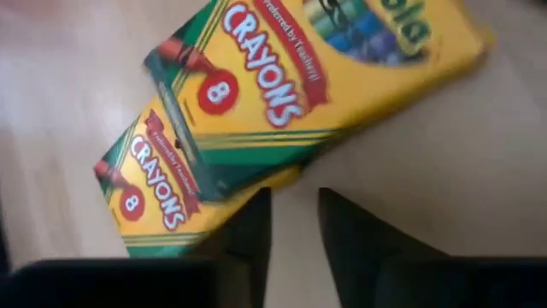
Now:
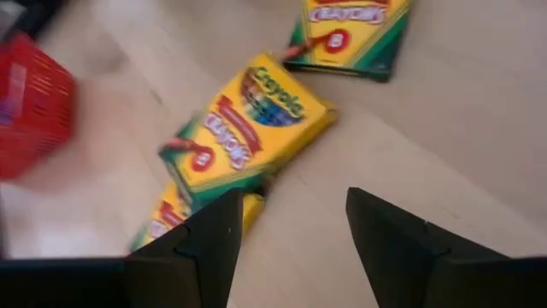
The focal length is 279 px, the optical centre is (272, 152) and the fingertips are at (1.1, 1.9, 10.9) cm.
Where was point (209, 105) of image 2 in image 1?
out of view
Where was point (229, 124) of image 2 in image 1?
[271, 35]
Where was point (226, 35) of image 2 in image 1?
out of view
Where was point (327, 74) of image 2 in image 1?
out of view
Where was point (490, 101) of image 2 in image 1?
out of view
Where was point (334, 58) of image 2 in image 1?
out of view
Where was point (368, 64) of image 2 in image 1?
out of view
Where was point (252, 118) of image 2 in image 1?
[317, 32]
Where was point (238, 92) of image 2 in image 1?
out of view
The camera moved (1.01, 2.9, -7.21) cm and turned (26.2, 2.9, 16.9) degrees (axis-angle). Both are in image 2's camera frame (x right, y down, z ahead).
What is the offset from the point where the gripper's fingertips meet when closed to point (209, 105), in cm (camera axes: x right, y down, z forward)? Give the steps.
In image 1: out of view, so can't triangulate
Depth ≈ 19.7 cm
Right of the camera = (x - centre x) * depth / focal length = (209 - 272) * 19.7 / 279 = -4.4 cm
Down from the camera = (y - centre y) * depth / focal length = (105 - 152) * 19.7 / 279 = -3.3 cm
Offset = (right, down, depth) - fingertips = (-4.4, -3.3, 19.7) - (1.1, 1.9, 10.9) = (-5.5, -5.2, 8.8) cm
Would closing now pinch that exact spot? no
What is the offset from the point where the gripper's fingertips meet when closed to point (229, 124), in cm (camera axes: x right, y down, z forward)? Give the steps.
In image 1: (271, 35)
Lens distortion: small
Corrected for the turn = (271, 35) rotated by (-26.2, -2.9, -16.9) degrees = (244, 174)
Shift in y = 174 - 124 = 50 px
Pixels from centre = 174 - 152 = 22 px
Depth = (focal length * move down - pixels from centre * move ahead) / shift = (279 * 2.9 - 22 * (-7.21)) / 50 = (809.1 - (-158.62)) / 50 = 967.72 / 50 = 19.4 cm
Right of the camera = (x - centre x) * depth / focal length = (229 - 272) * 19.4 / 279 = -3.0 cm
Down from the camera = (y - centre y) * depth / focal length = (124 - 152) * 19.4 / 279 = -1.9 cm
Offset = (right, down, depth) - fingertips = (-3.0, -1.9, 19.4) - (1.1, 1.9, 10.9) = (-4.1, -3.8, 8.5) cm
Would closing now pinch that exact spot? no
